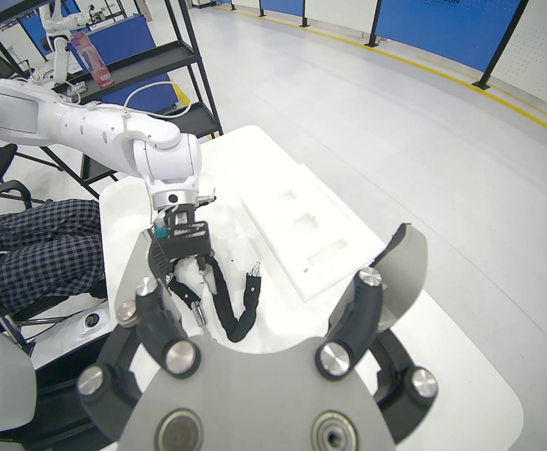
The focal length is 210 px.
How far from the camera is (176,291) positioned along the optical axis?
0.43 metres

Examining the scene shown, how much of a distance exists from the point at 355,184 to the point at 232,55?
9.829 ft

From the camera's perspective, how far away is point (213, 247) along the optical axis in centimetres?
50.5

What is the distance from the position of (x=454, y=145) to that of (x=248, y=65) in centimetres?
256.7

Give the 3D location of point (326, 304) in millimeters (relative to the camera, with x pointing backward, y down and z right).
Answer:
(-404, 187, 118)

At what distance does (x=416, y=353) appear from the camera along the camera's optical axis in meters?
0.34

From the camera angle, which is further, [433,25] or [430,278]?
[433,25]

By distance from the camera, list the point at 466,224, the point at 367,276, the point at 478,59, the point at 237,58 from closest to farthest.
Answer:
the point at 367,276 < the point at 466,224 < the point at 478,59 < the point at 237,58

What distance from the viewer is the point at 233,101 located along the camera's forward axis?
2171mm

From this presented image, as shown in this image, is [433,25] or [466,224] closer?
[466,224]

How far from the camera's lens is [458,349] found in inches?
12.80

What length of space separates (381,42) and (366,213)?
302.2 centimetres

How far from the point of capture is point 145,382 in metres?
0.35

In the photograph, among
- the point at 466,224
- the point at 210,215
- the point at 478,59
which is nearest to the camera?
the point at 210,215

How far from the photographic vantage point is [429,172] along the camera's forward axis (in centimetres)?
134.3

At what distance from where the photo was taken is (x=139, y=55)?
1.02 m

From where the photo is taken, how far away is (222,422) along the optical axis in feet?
0.15

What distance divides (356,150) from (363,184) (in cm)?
35.1

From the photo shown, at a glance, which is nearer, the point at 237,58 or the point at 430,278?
the point at 430,278

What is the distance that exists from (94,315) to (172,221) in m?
0.64

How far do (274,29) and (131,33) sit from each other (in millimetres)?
3103

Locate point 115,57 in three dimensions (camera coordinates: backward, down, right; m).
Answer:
(-1.490, -1.195, -1.175)

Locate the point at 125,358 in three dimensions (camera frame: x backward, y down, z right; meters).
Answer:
(-0.072, 0.055, -0.053)
